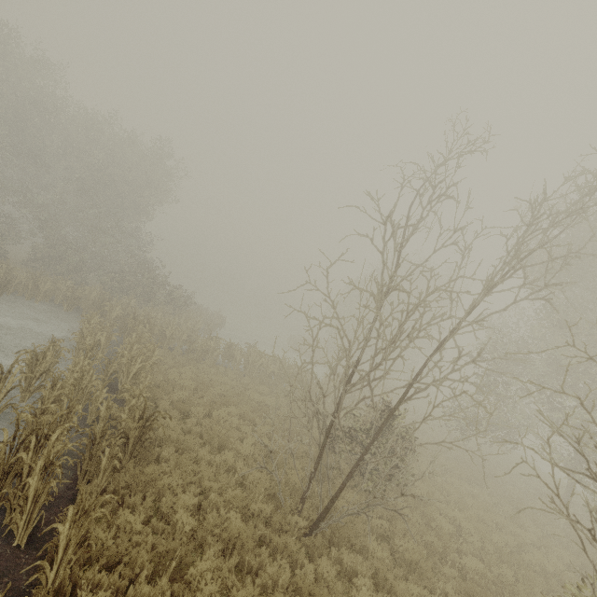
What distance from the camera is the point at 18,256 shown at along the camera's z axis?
28.7 metres

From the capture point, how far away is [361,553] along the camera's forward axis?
24.6 feet

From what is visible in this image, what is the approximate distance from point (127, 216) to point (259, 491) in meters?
28.5

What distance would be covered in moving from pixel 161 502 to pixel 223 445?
3.33m

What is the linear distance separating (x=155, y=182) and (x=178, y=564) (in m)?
32.1

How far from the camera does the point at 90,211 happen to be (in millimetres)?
24375

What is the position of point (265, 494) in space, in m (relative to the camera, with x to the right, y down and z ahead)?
(-0.87, 5.17, 7.86)

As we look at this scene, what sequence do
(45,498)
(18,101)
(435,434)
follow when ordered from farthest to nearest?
1. (18,101)
2. (435,434)
3. (45,498)

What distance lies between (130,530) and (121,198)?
28.1 m

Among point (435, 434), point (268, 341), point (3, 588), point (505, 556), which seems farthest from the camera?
point (268, 341)

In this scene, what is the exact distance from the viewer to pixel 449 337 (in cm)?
764

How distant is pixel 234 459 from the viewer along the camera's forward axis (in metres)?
9.23

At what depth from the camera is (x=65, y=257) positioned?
2431 centimetres

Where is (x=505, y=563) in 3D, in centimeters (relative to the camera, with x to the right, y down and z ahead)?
(615, 790, 889)

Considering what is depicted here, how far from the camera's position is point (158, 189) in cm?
3048

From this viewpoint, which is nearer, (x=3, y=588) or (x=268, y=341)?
(x=3, y=588)

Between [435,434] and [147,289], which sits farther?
[147,289]

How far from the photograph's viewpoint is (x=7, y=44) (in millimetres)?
21812

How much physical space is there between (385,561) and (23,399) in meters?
10.4

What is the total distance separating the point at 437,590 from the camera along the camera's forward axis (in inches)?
280
